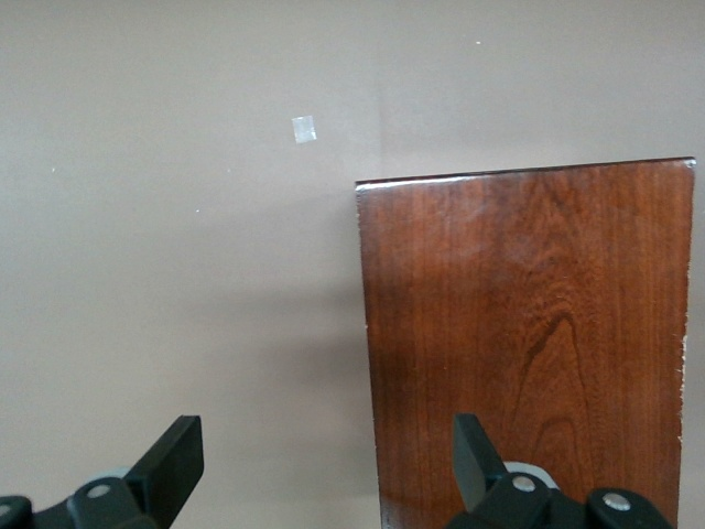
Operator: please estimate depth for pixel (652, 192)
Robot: Approximately 32.0 cm
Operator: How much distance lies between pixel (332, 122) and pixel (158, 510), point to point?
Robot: Approximately 46.4 cm
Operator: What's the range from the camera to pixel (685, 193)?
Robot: Approximately 32.0 cm
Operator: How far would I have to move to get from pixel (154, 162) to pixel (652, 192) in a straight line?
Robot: Approximately 51.7 cm
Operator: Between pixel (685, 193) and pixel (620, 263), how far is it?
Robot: Approximately 7.0 cm
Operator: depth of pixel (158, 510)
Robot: Approximately 12.0 cm
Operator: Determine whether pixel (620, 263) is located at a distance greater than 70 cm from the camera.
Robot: No
